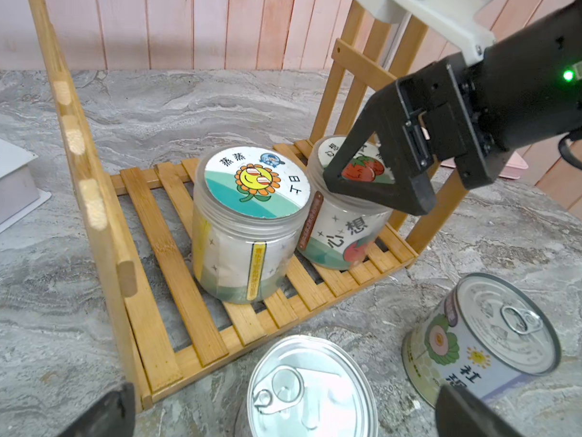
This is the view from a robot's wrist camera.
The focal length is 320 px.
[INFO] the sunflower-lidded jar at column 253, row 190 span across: 0.071 m
